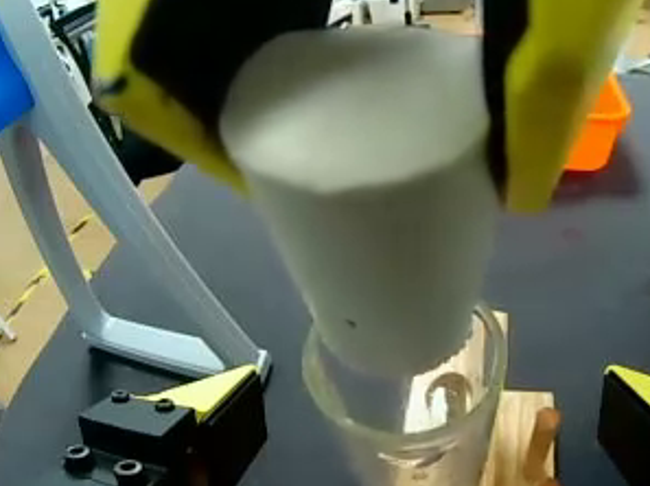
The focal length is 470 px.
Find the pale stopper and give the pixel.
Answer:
(366, 215)

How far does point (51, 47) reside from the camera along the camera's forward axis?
17.4 centimetres

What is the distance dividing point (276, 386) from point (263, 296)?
0.082 meters

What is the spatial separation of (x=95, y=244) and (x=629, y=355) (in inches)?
79.86

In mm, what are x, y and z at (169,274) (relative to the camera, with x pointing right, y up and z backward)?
(-83, -18, -238)

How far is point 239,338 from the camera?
0.282 metres

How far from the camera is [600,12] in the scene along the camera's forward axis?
4.8 centimetres

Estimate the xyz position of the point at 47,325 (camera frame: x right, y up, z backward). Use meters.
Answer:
(-1.091, -0.328, -1.548)

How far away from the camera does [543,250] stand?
0.324 m

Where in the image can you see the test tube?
(412, 465)

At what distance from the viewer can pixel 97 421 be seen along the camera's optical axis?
0.245 ft

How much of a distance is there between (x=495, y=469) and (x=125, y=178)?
0.234 m

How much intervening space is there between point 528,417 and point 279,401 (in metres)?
0.150

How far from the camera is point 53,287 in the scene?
1.709 m

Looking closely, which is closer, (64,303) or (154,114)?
(154,114)

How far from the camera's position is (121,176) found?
21.3cm

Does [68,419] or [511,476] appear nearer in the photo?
[511,476]

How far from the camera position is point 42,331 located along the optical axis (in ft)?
4.997

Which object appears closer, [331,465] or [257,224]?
[331,465]
